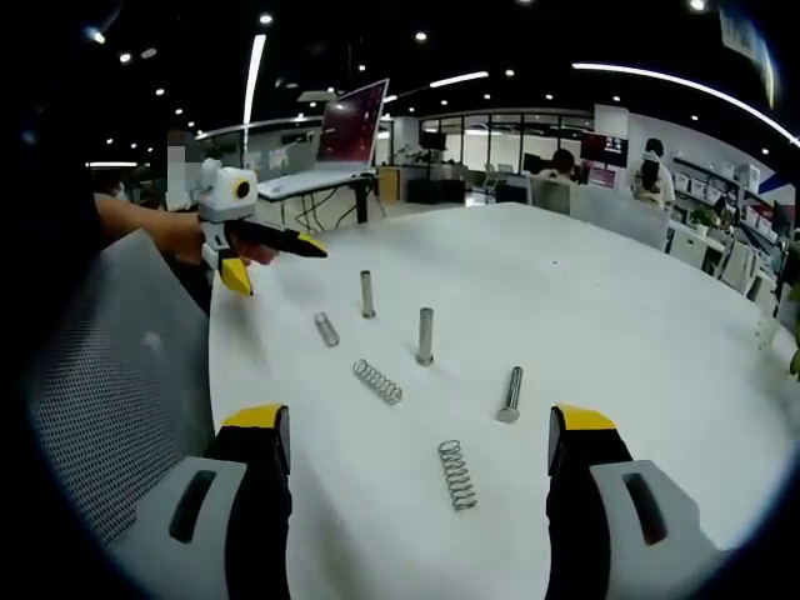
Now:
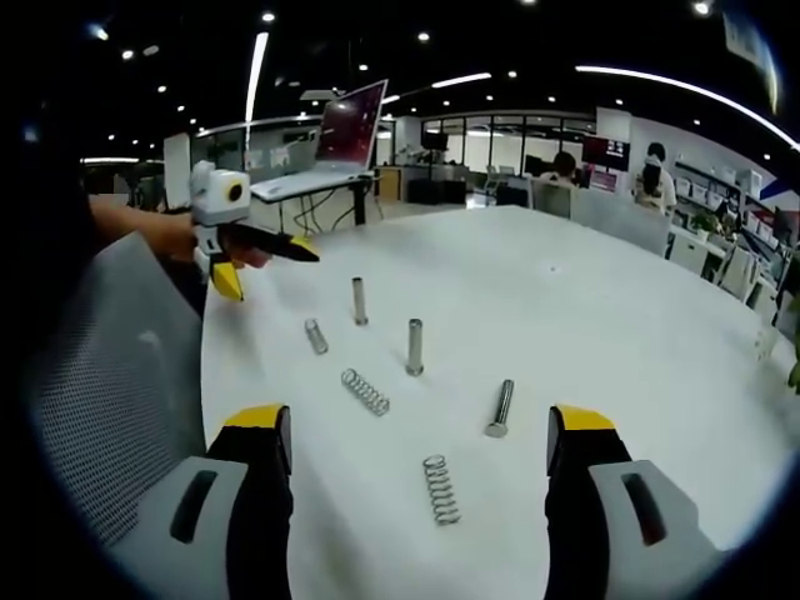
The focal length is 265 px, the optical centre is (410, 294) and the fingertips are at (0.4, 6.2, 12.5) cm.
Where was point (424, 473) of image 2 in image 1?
[440, 458]
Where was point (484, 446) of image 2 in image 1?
[496, 431]
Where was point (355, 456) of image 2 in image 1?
[369, 445]
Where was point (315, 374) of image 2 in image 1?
[326, 366]
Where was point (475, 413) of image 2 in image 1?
[486, 399]
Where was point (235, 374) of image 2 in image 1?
[242, 369]
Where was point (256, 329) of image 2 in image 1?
[263, 325]
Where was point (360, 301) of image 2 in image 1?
[368, 295]
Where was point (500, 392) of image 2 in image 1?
[510, 379]
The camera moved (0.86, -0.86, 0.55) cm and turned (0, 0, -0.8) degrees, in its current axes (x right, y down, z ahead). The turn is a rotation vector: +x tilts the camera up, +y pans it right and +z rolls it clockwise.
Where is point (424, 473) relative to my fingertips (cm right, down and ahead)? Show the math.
In image 1: (440, 458)
Lens distortion: too large to triangulate
Depth by eye ≈ 15.6 cm
Right of the camera ≈ 1.0 cm
Down from the camera ≈ 12.6 cm
From the fingertips = (right, down, depth) - fingertips = (1.0, 12.6, 15.6) - (0.4, 6.2, 12.5) = (0.6, 6.4, 3.1) cm
Between the fingers? no
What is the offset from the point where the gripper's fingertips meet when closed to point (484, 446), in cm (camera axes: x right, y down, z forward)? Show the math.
In image 1: (496, 431)
Lens distortion: too large to triangulate
Depth by eye ≈ 17.3 cm
Right of the camera ≈ 5.7 cm
Down from the camera ≈ 11.7 cm
From the fingertips = (right, down, depth) - fingertips = (5.7, 11.7, 17.3) - (0.4, 6.2, 12.5) = (5.3, 5.5, 4.8) cm
Between the fingers? no
